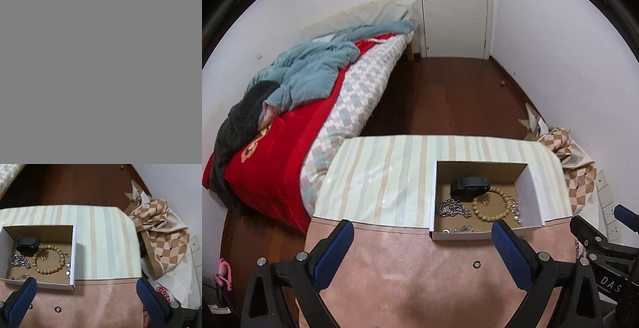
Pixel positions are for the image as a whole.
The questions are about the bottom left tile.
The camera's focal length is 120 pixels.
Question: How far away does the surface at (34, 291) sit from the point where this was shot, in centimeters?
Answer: Approx. 9.1 cm

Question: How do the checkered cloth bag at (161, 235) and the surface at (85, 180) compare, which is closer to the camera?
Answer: The checkered cloth bag at (161, 235)

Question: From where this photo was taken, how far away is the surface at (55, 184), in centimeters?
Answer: Approx. 104.1 cm

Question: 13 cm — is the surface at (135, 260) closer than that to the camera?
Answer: No

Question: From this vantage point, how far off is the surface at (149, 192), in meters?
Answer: Approx. 1.054 m

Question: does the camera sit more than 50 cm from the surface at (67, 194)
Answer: Yes

